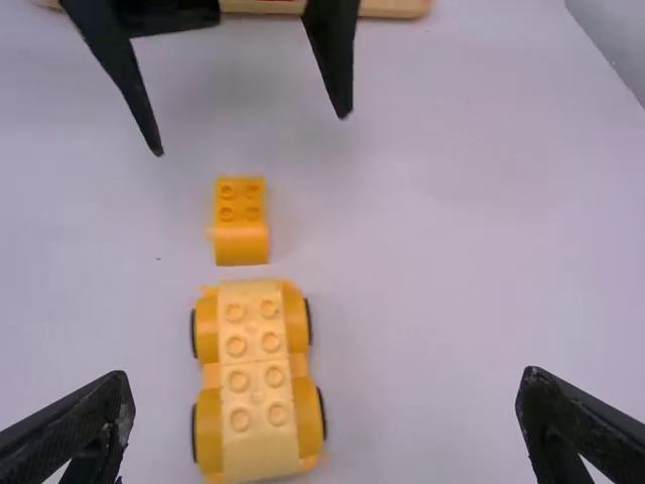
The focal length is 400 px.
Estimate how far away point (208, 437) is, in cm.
16.1
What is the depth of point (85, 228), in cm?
24.3
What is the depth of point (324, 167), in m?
0.290
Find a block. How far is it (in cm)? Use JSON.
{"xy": [238, 232], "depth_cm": 23.2}
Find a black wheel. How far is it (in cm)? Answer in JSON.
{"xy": [194, 345], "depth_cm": 20.4}
